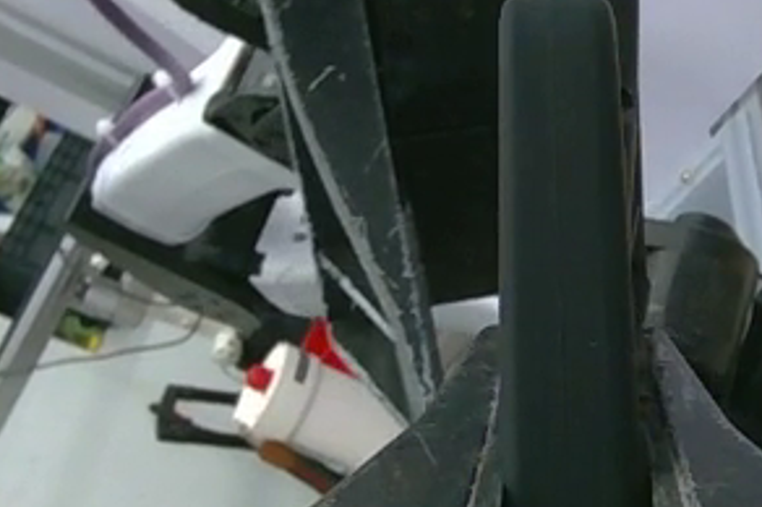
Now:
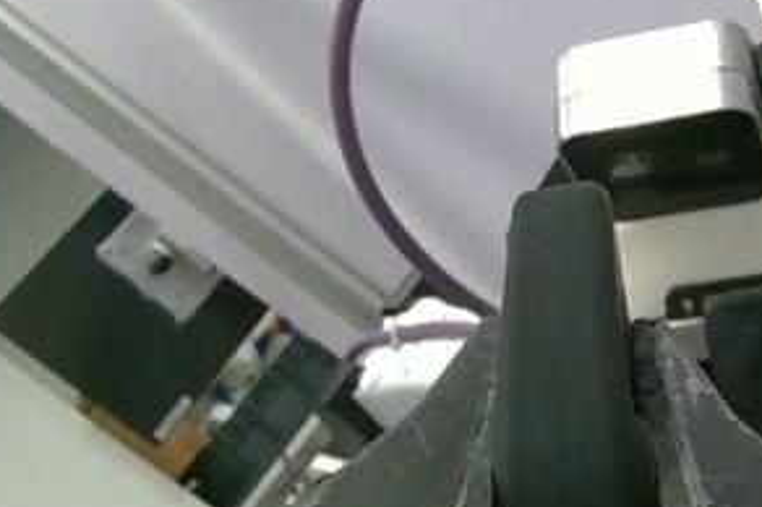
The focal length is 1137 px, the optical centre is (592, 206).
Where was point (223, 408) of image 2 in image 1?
[0, 219]
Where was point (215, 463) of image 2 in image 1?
[2, 273]
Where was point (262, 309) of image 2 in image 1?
[3, 106]
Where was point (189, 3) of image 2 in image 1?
out of view
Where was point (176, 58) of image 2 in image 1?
out of view
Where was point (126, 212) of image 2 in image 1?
out of view
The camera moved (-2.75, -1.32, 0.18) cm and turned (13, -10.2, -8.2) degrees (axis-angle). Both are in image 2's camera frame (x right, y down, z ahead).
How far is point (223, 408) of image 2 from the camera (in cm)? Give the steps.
Match in image 1: (0, 219)
Lens distortion: small
With the camera's turn undone = (0, 219) rotated by (-13, 10.2, 8.2) degrees = (215, 404)
Disparity in x = 215 − 223 = -8 px, too small to triangulate
Depth ≈ 332.1 cm
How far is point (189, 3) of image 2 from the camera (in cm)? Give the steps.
Match in image 1: out of view, so can't triangulate
Depth ≈ 95.7 cm
